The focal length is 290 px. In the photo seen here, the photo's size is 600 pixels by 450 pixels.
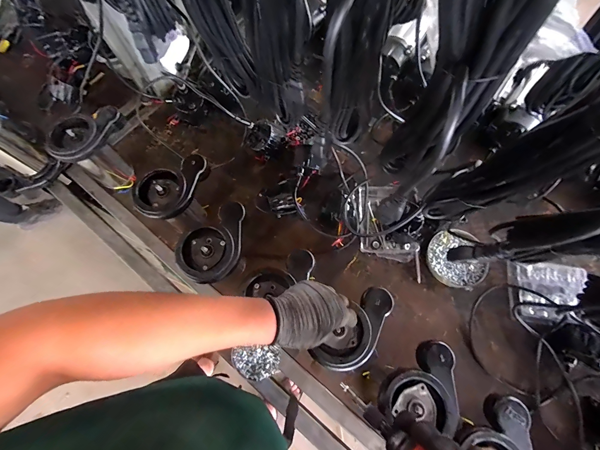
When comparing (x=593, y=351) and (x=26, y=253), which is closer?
(x=593, y=351)

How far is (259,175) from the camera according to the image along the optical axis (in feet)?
2.645

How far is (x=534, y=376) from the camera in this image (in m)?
0.631

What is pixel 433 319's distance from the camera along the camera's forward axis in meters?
0.679

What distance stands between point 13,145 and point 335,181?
0.798 m

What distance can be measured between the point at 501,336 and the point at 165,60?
45.75 inches

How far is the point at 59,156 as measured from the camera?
649mm

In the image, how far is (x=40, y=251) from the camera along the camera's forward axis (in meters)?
1.627

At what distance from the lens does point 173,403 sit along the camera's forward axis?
357 millimetres

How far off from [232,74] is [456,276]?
0.651 metres

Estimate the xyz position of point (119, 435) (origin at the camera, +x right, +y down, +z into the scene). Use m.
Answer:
(-0.173, 0.203, 0.279)

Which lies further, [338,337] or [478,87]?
[338,337]

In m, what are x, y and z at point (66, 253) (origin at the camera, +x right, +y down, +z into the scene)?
(-1.384, 0.170, 1.719)

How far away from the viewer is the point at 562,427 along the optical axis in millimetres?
603

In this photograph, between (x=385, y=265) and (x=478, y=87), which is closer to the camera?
(x=478, y=87)

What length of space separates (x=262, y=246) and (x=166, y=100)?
56.4cm

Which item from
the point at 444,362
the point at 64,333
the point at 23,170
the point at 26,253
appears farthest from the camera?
the point at 26,253

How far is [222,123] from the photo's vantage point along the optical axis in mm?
872

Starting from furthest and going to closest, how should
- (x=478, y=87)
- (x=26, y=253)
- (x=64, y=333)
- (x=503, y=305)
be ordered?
(x=26, y=253)
(x=503, y=305)
(x=64, y=333)
(x=478, y=87)

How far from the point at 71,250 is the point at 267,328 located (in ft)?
6.173

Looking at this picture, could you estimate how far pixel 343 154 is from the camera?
0.849m

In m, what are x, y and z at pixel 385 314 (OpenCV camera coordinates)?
(0.150, 0.157, 0.512)

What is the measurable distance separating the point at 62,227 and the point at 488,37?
6.754 ft
